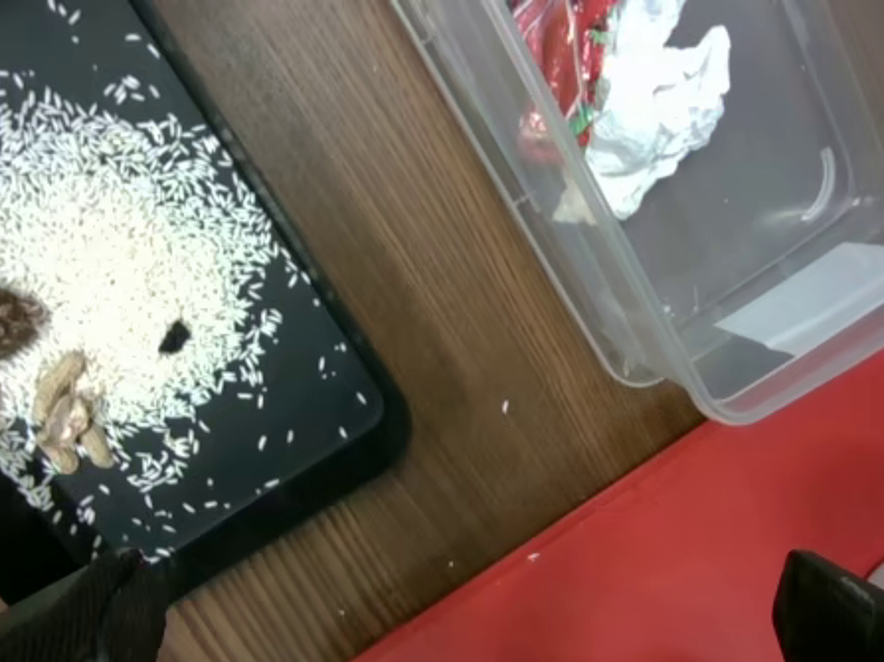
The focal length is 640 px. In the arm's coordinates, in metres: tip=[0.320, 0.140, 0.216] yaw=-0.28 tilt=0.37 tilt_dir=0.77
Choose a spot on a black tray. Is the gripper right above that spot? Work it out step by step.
Black tray: pixel (22, 550)
Spot straight below the gripper: (381, 361)
Offset right in the image ≈ -0.167 m
Offset up in the image ≈ -0.084 m
Image right, in the arm's axes = (cos(yaw), sin(yaw)) = (cos(-0.28), sin(-0.28)) = (0.961, -0.276)
Image up, in the arm's axes = (-sin(yaw), cos(yaw)) = (0.276, 0.961)
Move = offset right * image right + offset up * image up = -0.167 * (0.961, -0.276) + (-0.084) * (0.276, 0.961) = (-0.184, -0.035) m
Goal = tip + move = (0.320, 0.140) + (-0.184, -0.035) = (0.136, 0.105) m
Distance to move = sqrt((-0.184)^2 + (-0.035)^2) = 0.187 m
Lined up (within 0.02 m)? 0.187 >= 0.02, so no
